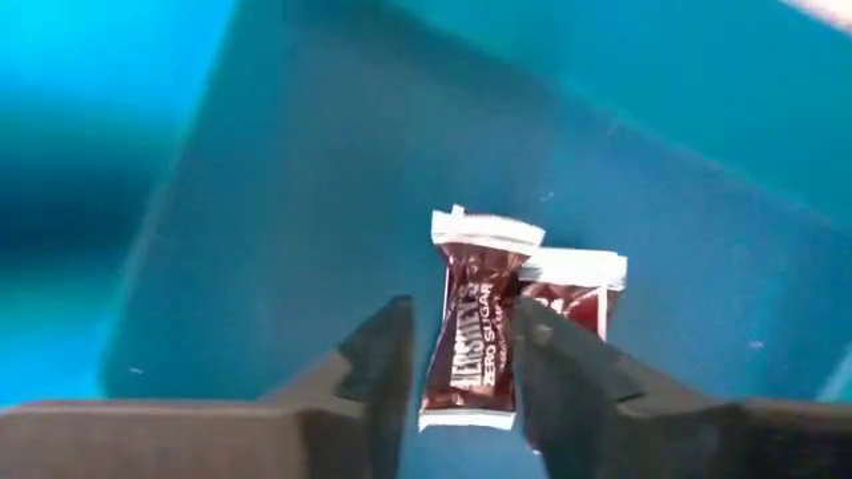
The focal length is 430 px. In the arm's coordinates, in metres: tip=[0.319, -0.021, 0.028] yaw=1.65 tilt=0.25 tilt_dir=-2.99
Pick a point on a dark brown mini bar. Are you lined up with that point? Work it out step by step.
Dark brown mini bar: at (469, 326)
Where the gripper would land: (465, 306)
Gap right in the picture ≈ 0.002 m
Gap up in the picture ≈ -0.005 m
Picture right, in the arm's axes = (cos(yaw), sin(yaw)) = (cos(1.65), sin(1.65)) = (-0.079, 0.997)
Picture up, in the arm's axes = (-sin(yaw), cos(yaw)) = (-0.997, -0.079)
Move = gap right × picture right + gap up × picture up = 0.002 × (-0.079, 0.997) + (-0.005) × (-0.997, -0.079) = (0.005, 0.002) m
New position = tip + move = (0.319, -0.021) + (0.005, 0.002) = (0.324, -0.019) m
Distance to move = √(0.005² + 0.002²) = 0.005 m
Lined up (within 0.02 m)? 0.005 < 0.02, so yes
